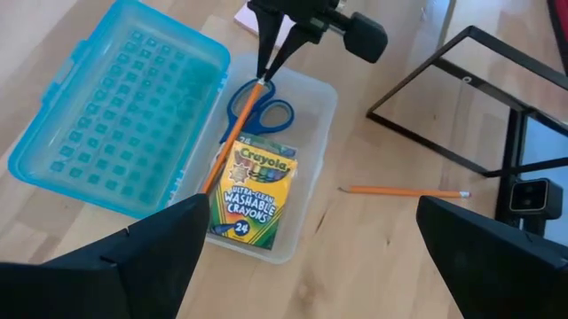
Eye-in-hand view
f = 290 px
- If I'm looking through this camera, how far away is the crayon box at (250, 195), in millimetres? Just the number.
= 295
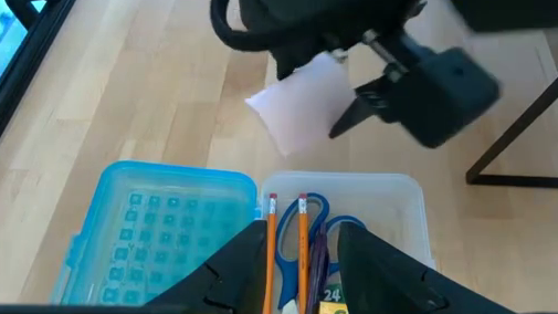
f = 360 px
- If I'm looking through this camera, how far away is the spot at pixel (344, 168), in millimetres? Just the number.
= 348
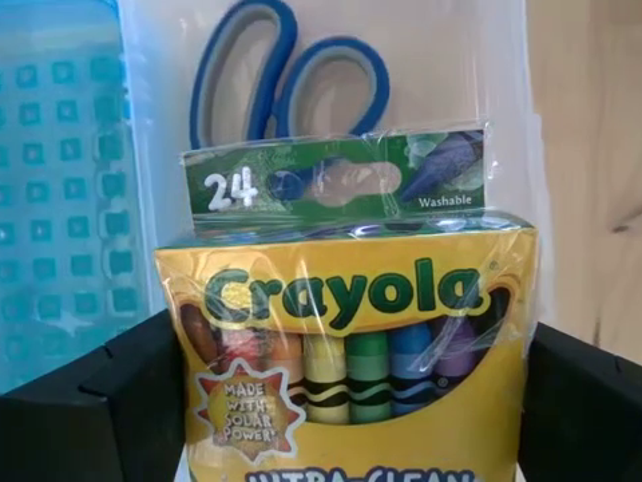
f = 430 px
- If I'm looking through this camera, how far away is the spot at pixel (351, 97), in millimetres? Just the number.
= 171
